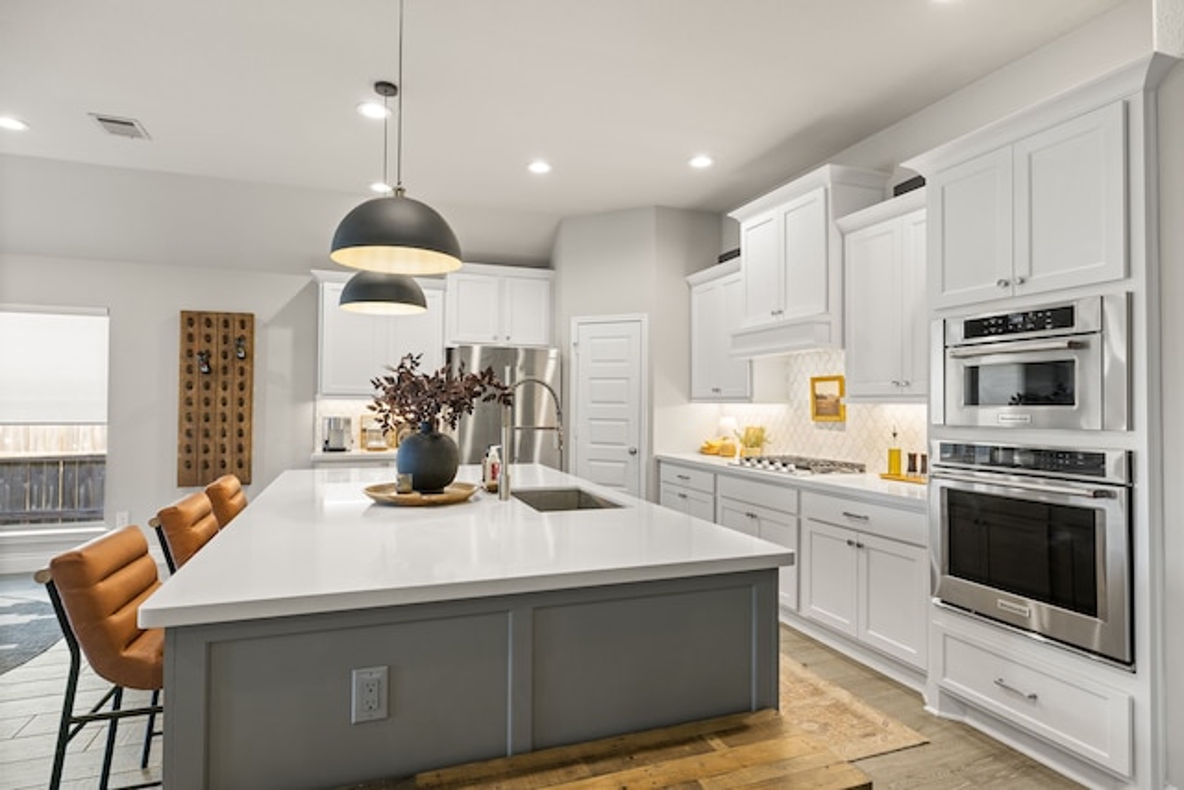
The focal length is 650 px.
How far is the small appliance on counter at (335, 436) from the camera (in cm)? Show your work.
Opposite edges: (337, 415), (337, 452)
True size ≈ 31.7 cm
Apparent size = 452 − 415 = 37 px
Depth = focal length × true size ÷ apparent size = 650 × 31.7 ÷ 37 = 556.9 cm
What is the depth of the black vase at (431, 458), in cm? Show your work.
Opposite edges: (427, 422), (427, 493)
True size ≈ 28.2 cm
Apparent size = 493 − 422 = 71 px
Depth = focal length × true size ÷ apparent size = 650 × 28.2 ÷ 71 = 258.2 cm
